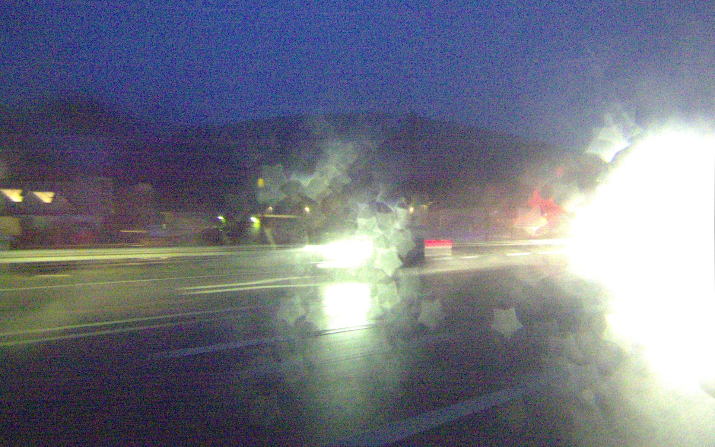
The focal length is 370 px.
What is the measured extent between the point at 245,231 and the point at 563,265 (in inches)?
1322

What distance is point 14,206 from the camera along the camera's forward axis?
67797 mm

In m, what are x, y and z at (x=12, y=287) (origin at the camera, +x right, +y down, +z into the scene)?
(-8.55, 1.46, 9.02)

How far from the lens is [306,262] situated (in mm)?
13917

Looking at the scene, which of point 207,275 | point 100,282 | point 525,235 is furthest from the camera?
point 525,235

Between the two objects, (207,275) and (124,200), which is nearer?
(207,275)

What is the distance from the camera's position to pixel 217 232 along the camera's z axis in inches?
1507

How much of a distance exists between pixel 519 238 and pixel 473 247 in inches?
173

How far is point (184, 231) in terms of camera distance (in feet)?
164

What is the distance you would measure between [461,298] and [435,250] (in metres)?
5.07

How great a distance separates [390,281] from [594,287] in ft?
16.1

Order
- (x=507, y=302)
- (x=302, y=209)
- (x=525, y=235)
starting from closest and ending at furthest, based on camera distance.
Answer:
(x=507, y=302) < (x=525, y=235) < (x=302, y=209)

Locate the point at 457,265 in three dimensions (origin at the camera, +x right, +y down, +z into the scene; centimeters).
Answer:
(354, 137, 1327)

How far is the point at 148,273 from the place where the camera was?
10.8 metres

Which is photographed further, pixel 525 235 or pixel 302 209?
pixel 302 209

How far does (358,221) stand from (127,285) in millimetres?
55559

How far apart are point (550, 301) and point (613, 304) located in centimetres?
121

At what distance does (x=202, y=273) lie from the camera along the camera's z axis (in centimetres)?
1081

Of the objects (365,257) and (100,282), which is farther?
(365,257)

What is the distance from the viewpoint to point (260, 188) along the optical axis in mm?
54438

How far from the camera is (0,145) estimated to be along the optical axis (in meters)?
9.11

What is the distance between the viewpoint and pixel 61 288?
9469 millimetres

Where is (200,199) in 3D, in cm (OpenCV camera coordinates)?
(-2005, -319, 4609)
